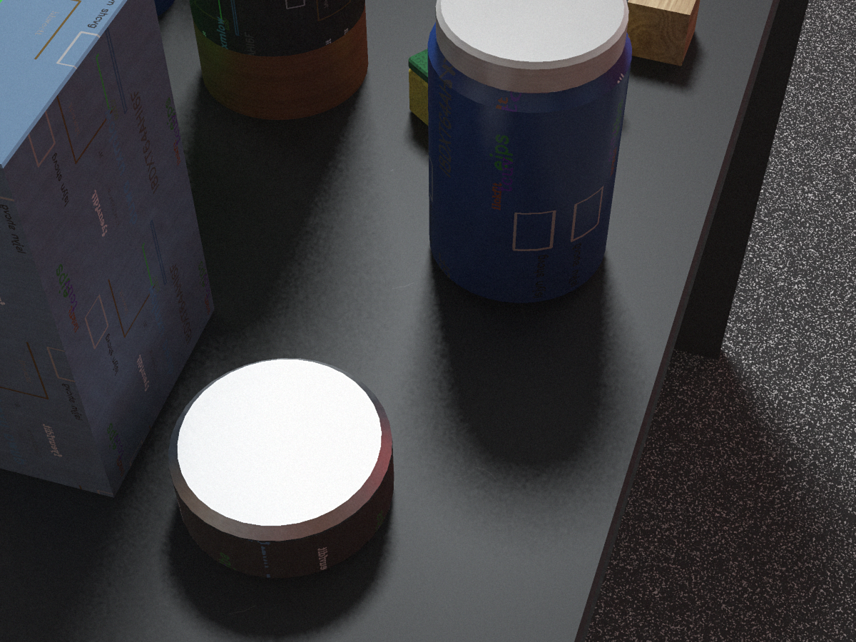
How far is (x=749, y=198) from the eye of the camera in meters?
1.44

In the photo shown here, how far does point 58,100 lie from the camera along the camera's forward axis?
1.359 ft

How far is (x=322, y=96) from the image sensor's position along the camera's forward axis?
670 mm

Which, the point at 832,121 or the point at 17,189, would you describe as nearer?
the point at 17,189

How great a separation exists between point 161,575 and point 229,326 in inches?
4.92

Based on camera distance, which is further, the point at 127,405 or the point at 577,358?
the point at 577,358

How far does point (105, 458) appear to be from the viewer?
0.51 metres

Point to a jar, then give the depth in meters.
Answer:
[524, 141], 0.513 meters

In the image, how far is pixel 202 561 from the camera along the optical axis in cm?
50.7

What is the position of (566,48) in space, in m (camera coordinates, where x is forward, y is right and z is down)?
(0.495, 0.052, -0.102)

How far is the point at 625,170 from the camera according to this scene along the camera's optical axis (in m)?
0.65

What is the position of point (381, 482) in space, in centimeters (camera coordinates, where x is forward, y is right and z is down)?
(49.4, -1.7, 6.0)

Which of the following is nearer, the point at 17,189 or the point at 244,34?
the point at 17,189

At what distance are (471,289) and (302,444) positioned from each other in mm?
125

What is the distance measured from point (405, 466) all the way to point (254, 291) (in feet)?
0.39

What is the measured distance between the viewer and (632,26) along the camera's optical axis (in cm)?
69.3

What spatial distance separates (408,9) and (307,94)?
10.3cm

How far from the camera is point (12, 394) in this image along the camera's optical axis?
0.49 meters
